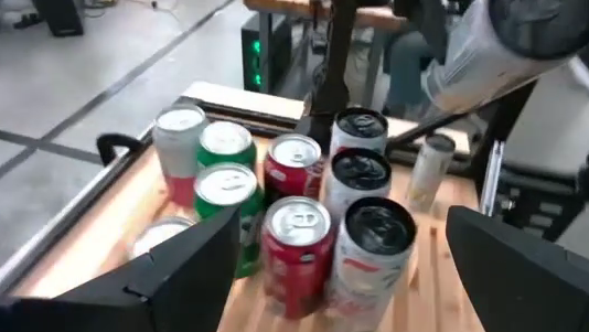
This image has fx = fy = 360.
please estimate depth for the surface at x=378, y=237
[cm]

Depth: 25.8 cm.

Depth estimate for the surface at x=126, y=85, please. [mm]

2697 mm.

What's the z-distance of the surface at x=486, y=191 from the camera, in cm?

About 70.1 cm from the camera.

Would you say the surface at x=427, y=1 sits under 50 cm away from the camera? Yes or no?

yes

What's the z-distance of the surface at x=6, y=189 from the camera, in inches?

Somewhere near 74.1 in.

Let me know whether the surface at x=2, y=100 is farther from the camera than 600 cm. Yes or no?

no

